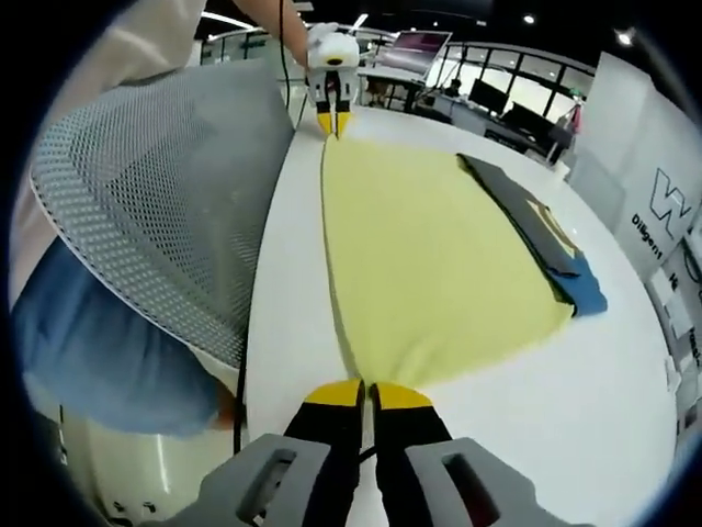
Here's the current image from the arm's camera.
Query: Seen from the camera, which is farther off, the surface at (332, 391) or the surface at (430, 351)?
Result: Between the surface at (332, 391) and the surface at (430, 351), the object deeper in the scene is the surface at (430, 351).
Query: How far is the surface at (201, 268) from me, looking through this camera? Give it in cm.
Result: From where the picture was taken, the surface at (201, 268) is about 11.3 cm away.
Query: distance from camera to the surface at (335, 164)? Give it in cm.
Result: Along the camera's viewing axis, the surface at (335, 164) is 27.5 cm out.
